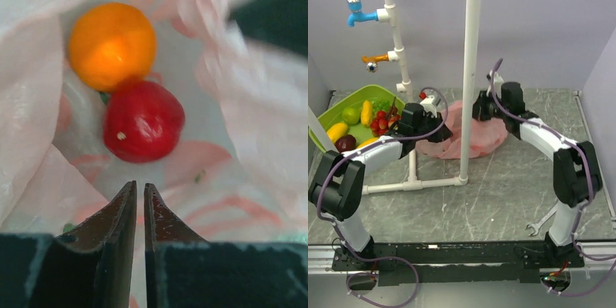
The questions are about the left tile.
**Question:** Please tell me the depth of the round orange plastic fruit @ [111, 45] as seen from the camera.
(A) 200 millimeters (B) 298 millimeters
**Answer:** (A) 200 millimeters

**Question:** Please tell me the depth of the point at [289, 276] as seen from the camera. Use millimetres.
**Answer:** 31 millimeters

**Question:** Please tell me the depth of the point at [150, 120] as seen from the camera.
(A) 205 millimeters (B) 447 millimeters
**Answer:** (A) 205 millimeters

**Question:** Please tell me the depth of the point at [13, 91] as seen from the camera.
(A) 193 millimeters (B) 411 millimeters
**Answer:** (A) 193 millimeters

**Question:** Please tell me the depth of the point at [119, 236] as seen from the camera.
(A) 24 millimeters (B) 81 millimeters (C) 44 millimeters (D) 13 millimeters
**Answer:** (B) 81 millimeters

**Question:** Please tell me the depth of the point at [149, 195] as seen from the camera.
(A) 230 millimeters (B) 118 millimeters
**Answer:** (B) 118 millimeters

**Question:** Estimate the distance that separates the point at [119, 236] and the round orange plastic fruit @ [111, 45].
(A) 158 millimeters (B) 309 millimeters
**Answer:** (A) 158 millimeters

